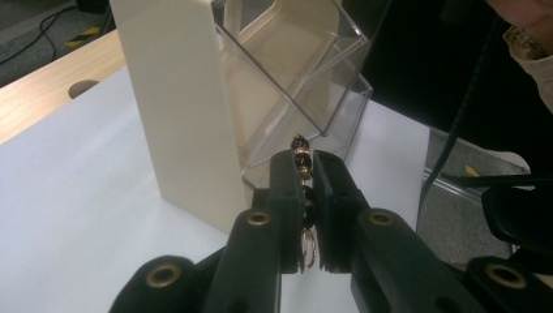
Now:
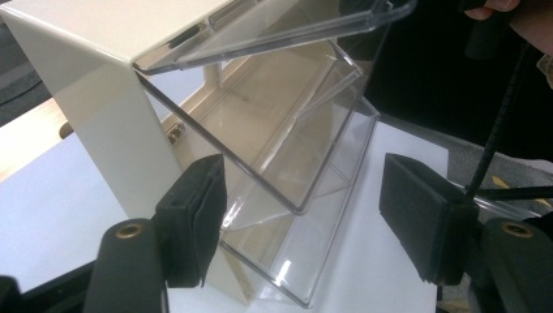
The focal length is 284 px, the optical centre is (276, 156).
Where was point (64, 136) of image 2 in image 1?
[75, 95]
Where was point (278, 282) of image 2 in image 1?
hidden
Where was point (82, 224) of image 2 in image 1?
[100, 175]
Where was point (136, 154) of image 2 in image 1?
[187, 88]
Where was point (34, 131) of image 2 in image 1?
[43, 90]
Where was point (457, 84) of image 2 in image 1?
[439, 76]
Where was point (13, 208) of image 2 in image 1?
[33, 157]
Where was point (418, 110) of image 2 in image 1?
[401, 99]
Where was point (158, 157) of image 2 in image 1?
[209, 89]
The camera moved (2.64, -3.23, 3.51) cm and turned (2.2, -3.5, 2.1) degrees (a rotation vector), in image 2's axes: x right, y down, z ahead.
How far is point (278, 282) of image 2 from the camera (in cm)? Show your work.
Match in image 1: hidden, so can't triangulate
Estimated depth ~ 21.3 cm
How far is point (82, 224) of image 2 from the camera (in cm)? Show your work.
Match in image 1: (100, 175)
Lens distortion: small
Without the rotation = (100, 175) rotated by (-2.2, 3.5, -2.1) degrees = (124, 191)
Disparity in x = 124 - 82 = 42 px
Pixels from centre = 124 - 276 = -152 px
Depth = (focal length * move right - pixels from centre * move ahead) / disparity = (284 * 2.64 - (-152) * 3.51) / 42 = (749.76 - (-533.52)) / 42 = 1283.28 / 42 = 30.6 cm
